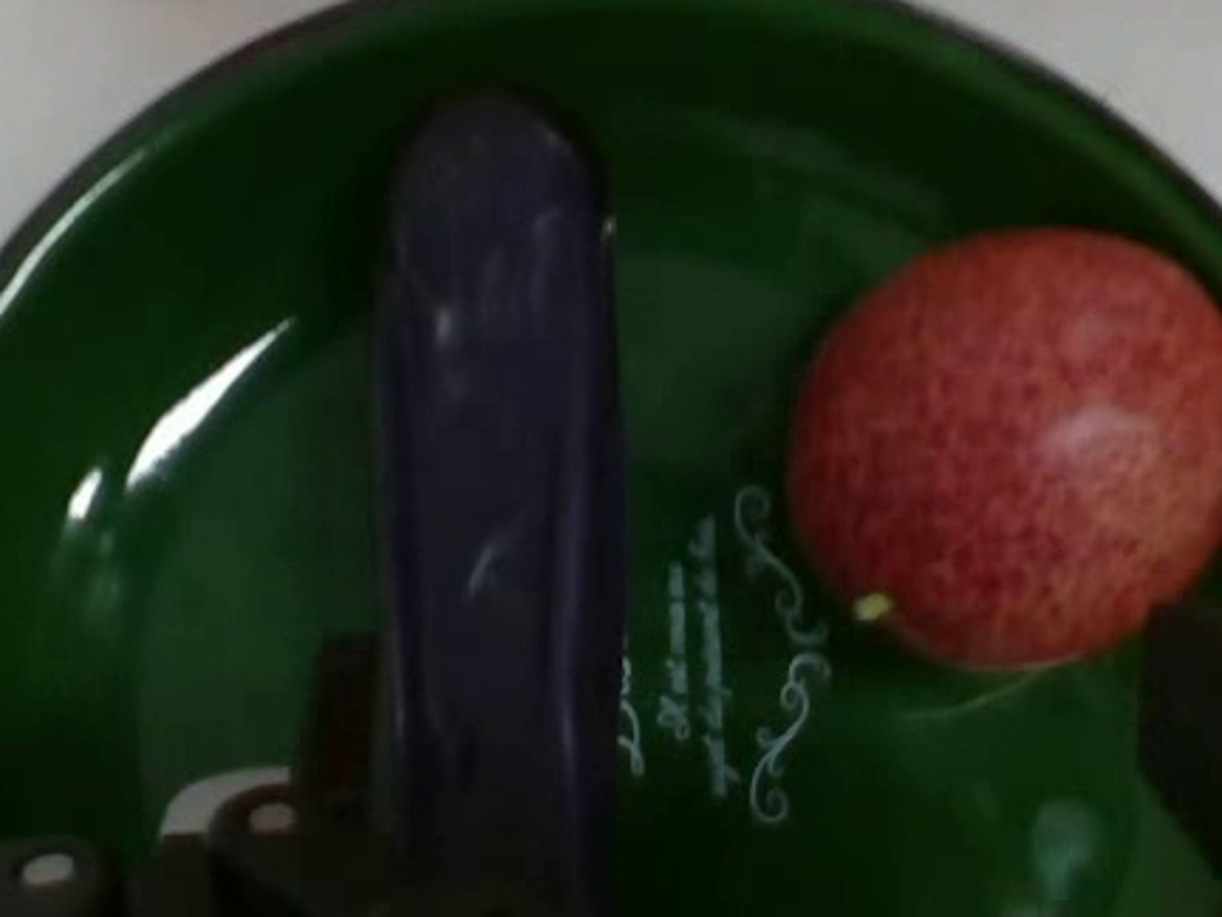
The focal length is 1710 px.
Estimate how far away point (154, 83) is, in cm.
29.4
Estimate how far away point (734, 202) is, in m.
0.278
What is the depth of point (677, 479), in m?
0.271
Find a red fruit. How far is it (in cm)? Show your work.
Position in the image: (1025, 437)
Endpoints: (1019, 230), (1019, 663)
Size in pixels = 663 - 230 = 433 px
True size: about 5.8 cm
Depth = focal length * true size / size in pixels = 1710 * 5.8 / 433 = 22.9 cm
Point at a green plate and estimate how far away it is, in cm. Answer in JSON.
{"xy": [120, 530], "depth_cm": 26.8}
